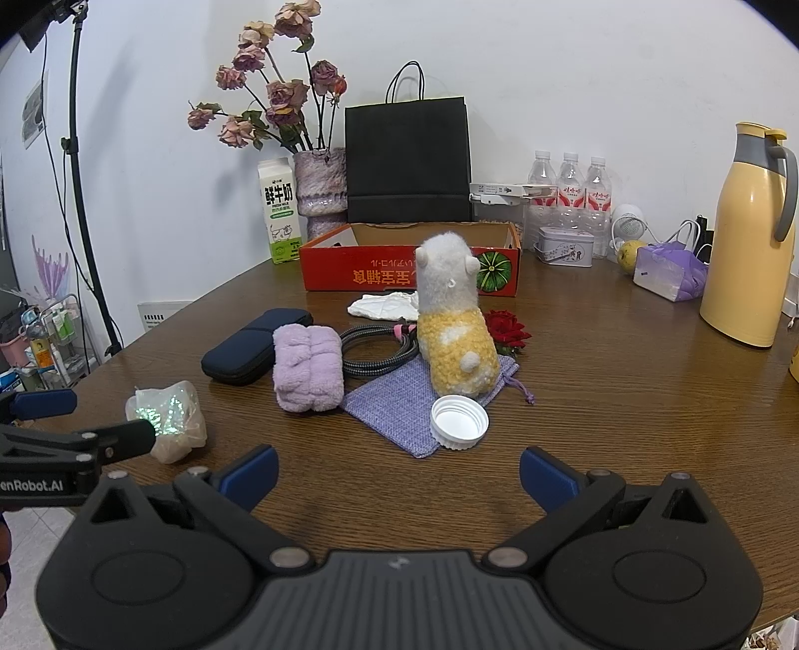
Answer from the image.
(1) What width must the gripper clear to close on the yellow plush toy? No need to be exact.
Solution: 5 centimetres
(2) Please tell me whether the yellow plush toy or the black paper bag is farther from the camera.
Solution: the black paper bag
(3) Need the yellow plush toy's length. No need to be exact.
Solution: 13 centimetres
(4) What's the distance to the white bottle cap at <459, 420> from the camera position? No need to be exact.
Solution: 25 centimetres
